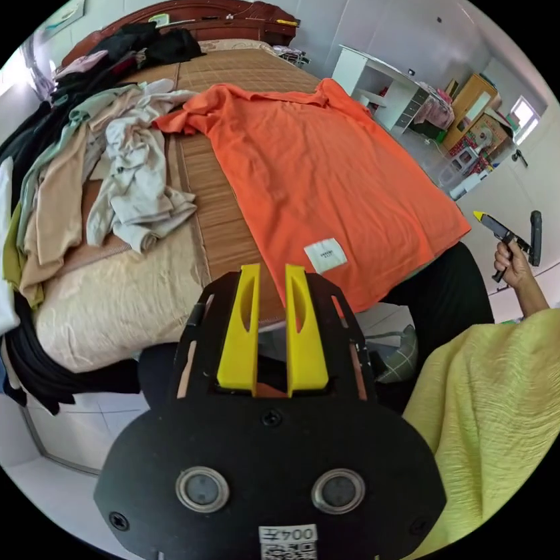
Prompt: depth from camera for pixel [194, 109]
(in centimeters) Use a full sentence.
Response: Pixel [194, 109] sits 39.8 centimeters from the camera.

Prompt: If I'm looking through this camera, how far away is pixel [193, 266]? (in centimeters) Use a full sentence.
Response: Pixel [193, 266] has a depth from the camera of 28.9 centimeters.

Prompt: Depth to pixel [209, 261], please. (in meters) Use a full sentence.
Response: Pixel [209, 261] appears at a camera distance of 0.307 meters.

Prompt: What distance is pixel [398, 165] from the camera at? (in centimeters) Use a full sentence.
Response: Pixel [398, 165] appears at a camera distance of 54.0 centimeters.

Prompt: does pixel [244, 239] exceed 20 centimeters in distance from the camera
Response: Yep

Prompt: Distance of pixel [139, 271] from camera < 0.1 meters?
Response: Nope

